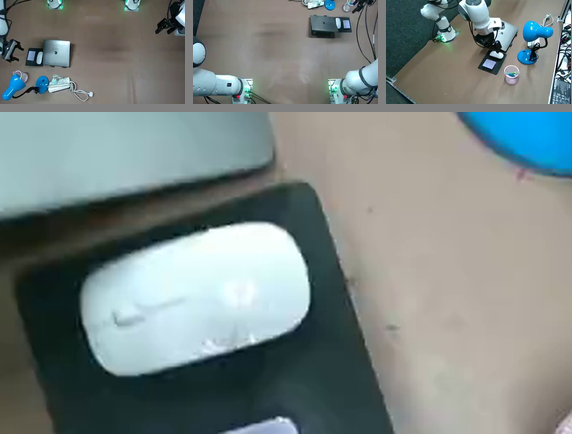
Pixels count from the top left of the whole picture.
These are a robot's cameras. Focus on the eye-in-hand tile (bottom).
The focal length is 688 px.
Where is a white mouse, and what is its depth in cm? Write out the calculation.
Location: (197, 294)
Opposite edges: (83, 329), (306, 265)
Span in the image = √((306 − 83)² + (329 − 265)²) = 232 px
True span ≈ 11.3 cm
Distance = focal length × true span / span in the image = 688 × 11.3 / 232 = 33.5 cm
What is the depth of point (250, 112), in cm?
32.3
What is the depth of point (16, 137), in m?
0.289
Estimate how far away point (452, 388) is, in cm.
34.3
